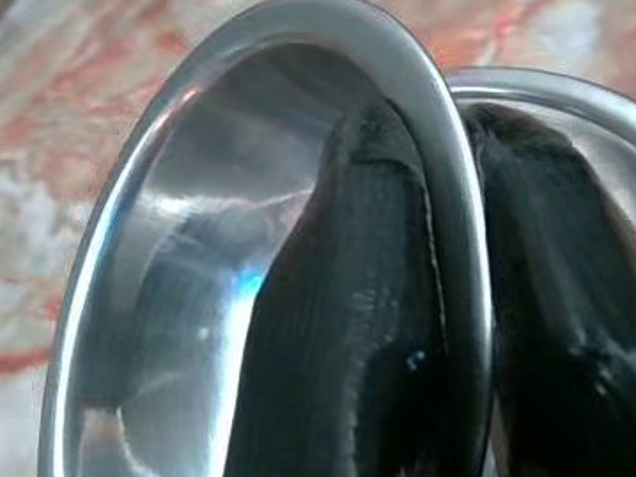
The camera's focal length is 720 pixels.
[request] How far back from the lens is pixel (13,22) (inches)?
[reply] 24.3 inches.
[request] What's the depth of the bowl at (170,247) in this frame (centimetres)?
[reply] 17.2 centimetres.
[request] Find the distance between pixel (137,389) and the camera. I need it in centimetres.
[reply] 16.7 centimetres.
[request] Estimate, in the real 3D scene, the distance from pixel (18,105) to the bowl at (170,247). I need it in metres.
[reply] 0.374 metres.
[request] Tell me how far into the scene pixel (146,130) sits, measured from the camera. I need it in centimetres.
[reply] 16.6 centimetres.
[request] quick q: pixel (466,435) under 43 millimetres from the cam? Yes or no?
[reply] No.
